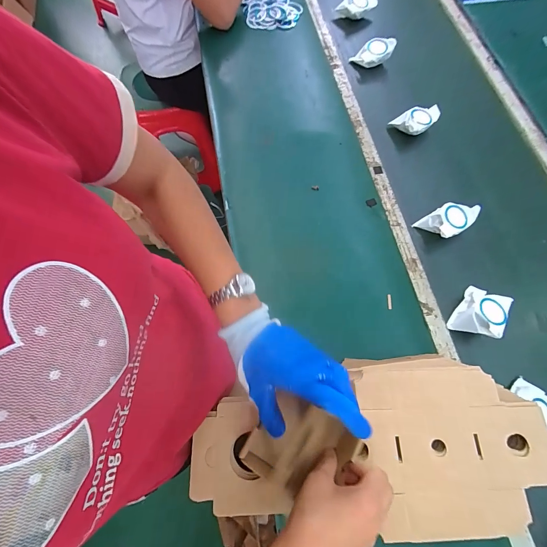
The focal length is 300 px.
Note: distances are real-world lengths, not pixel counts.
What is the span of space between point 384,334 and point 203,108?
990mm

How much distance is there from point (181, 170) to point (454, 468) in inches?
19.95

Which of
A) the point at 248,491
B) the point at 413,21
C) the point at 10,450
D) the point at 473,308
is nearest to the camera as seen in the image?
the point at 10,450

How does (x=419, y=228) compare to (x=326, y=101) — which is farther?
(x=326, y=101)

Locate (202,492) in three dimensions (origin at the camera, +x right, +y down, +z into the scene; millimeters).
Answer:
(-85, 262, 358)

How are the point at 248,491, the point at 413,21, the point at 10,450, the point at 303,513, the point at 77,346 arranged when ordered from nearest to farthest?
the point at 10,450 → the point at 77,346 → the point at 303,513 → the point at 248,491 → the point at 413,21

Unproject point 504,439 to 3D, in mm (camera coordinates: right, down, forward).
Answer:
(306, 220, 395)

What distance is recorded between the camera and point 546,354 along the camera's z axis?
0.677 metres

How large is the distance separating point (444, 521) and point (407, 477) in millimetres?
58

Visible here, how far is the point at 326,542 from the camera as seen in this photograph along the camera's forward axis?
26.7 cm

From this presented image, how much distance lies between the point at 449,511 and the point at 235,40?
3.890 feet

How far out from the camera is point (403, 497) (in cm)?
36.5

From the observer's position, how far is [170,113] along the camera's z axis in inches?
44.50

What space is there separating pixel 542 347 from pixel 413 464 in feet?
1.761

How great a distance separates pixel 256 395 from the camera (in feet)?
1.052

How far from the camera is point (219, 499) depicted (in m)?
0.357

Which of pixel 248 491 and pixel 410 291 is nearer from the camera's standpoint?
pixel 248 491

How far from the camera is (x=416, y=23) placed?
2.439 ft

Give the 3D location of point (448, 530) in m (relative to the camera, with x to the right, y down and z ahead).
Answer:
(0.208, 0.305, 0.354)

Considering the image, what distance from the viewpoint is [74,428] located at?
0.177 meters

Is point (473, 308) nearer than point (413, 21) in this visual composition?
Yes

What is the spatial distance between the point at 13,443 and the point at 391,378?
0.400 m

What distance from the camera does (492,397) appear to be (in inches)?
16.14
